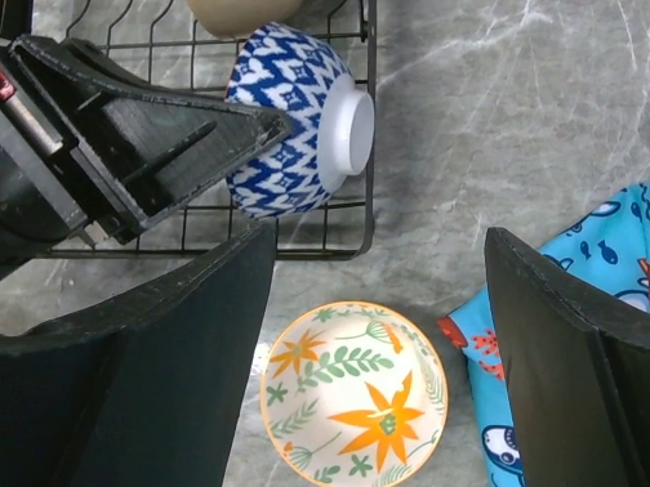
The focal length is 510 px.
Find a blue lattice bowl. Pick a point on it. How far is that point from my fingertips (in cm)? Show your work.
Where the fingertips would meet: at (376, 238), depth ≈ 14.9 cm
Blue lattice bowl: at (288, 71), depth ≈ 25.9 cm
Forward = object depth - fingertip depth = 25.9 - 14.9 = 11.0 cm
Right of the fingertips ≈ -4.9 cm
Down from the fingertips ≈ -7.1 cm
Distance = √(forward² + right² + down²) = √(11.0² + (-4.9)² + (-7.1)²) = 14.0 cm
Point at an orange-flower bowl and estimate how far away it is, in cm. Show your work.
Location: (354, 384)
Opposite edges: (261, 394), (446, 394)
Size in the image = 446 - 261 = 185 px
Actual size ≈ 12.1 cm
Depth = focal length × actual size / size in the image = 510 × 12.1 / 185 = 33.4 cm
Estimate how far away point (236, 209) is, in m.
0.397
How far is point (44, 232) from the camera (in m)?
0.243
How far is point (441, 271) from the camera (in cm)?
37.9
